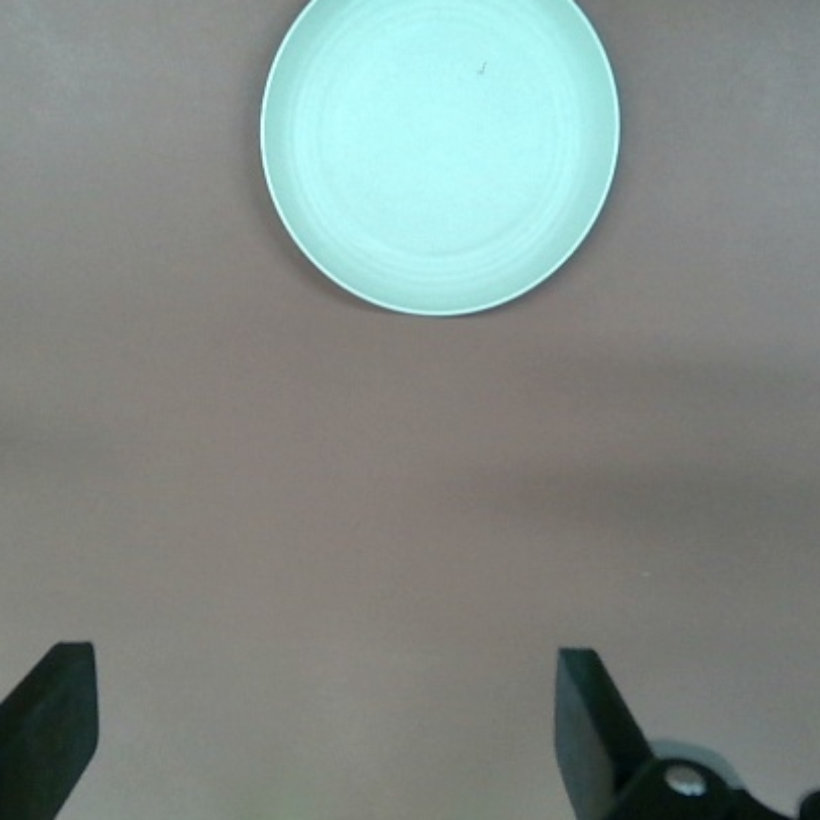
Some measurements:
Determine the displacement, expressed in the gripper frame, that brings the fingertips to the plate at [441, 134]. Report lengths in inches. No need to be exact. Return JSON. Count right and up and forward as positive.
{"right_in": 2, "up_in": 7, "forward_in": 14}
